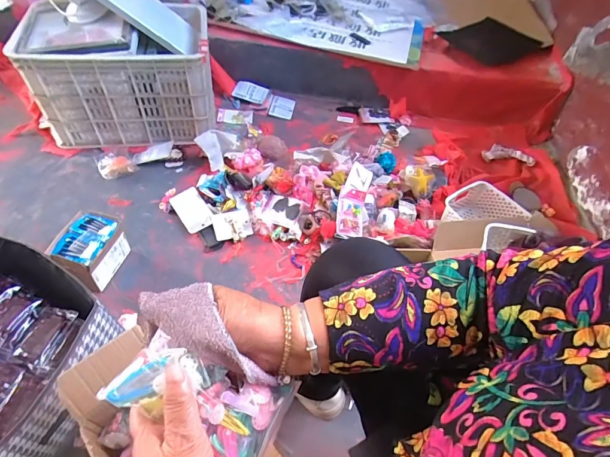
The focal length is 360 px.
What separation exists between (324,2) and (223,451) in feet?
6.191

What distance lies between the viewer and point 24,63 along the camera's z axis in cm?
95.3

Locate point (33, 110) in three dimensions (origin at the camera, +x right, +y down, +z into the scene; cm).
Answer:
(-93.9, -40.7, 124.8)

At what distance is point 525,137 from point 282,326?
1.522 m

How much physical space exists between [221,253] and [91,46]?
67.3cm

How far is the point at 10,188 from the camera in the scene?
1078 millimetres

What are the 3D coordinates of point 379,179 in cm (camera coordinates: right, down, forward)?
(22.6, -14.9, 108.9)

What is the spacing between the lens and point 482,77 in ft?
4.533

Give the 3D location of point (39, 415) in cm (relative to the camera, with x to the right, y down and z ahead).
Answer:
(-40.7, 28.7, 55.1)

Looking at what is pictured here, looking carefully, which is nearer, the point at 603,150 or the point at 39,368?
the point at 39,368

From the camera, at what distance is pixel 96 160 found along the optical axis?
3.763ft

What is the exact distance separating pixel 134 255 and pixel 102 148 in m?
0.469

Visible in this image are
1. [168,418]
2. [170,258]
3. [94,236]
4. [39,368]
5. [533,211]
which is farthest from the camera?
[533,211]

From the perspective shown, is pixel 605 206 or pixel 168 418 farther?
pixel 605 206

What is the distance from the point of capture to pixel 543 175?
128.3 cm

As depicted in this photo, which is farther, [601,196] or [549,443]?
[601,196]

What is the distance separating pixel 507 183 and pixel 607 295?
1.119 metres

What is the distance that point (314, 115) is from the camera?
150.5cm

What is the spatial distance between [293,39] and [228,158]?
1.941 feet

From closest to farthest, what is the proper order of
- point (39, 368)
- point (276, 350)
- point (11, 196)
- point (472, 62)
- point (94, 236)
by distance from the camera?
1. point (276, 350)
2. point (39, 368)
3. point (94, 236)
4. point (11, 196)
5. point (472, 62)

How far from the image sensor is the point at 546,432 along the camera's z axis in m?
0.196

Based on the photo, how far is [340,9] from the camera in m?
1.727

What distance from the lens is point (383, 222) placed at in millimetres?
975
